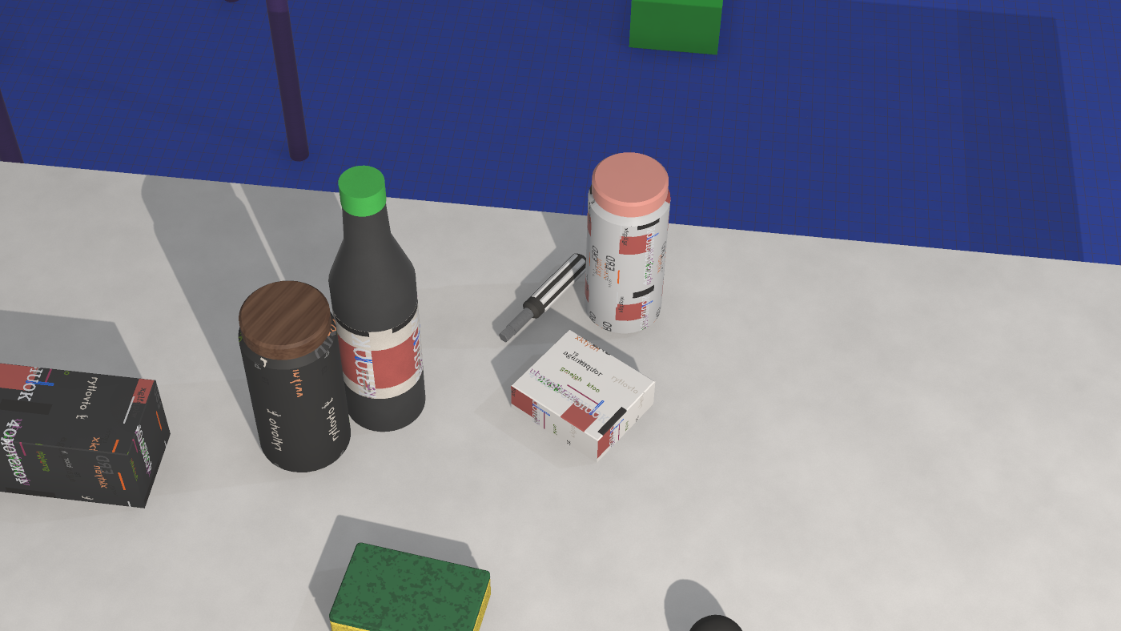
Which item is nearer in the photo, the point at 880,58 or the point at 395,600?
the point at 395,600

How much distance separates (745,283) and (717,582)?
0.280 meters

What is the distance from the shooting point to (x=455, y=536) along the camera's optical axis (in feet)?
3.902

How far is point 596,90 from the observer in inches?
98.90

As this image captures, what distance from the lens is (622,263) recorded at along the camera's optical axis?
1.244 metres

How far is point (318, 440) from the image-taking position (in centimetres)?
119.3

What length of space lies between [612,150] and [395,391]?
4.146 feet

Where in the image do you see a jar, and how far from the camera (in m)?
(626, 242), 1.226 m

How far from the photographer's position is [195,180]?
1.416 m

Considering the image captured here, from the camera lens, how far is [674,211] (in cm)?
235.1

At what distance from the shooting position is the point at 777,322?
1.322 meters

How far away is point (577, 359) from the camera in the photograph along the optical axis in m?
1.259

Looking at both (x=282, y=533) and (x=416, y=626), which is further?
(x=282, y=533)

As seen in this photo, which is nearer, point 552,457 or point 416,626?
point 416,626

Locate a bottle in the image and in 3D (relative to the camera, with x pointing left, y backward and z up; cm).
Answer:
[375,310], at (12.5, -114.4, 0.4)

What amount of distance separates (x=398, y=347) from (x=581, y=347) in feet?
0.507

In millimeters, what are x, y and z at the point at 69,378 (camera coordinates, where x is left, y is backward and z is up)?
(348, -1194, -45)

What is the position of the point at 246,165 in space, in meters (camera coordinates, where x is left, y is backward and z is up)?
(0.448, -2.401, 0.214)

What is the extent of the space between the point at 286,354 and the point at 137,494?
0.169 m
